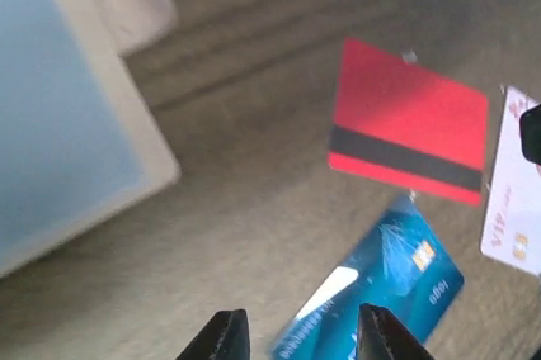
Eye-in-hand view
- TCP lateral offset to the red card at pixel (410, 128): 0.05m to the right
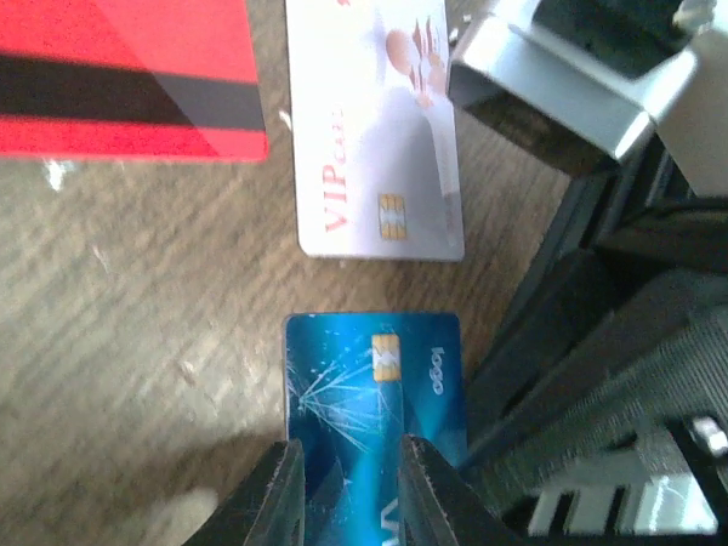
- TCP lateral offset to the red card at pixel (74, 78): 0.05m to the left
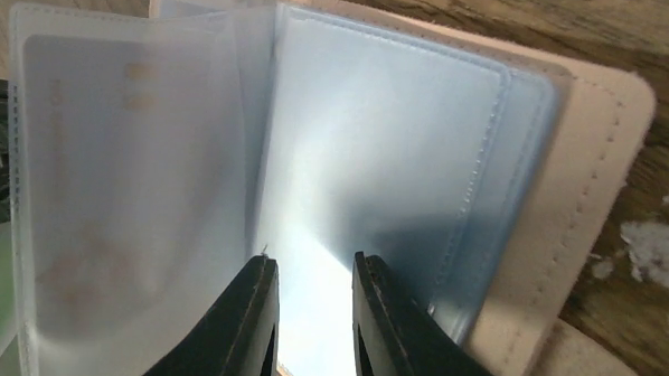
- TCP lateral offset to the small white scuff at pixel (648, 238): 0.05m to the right
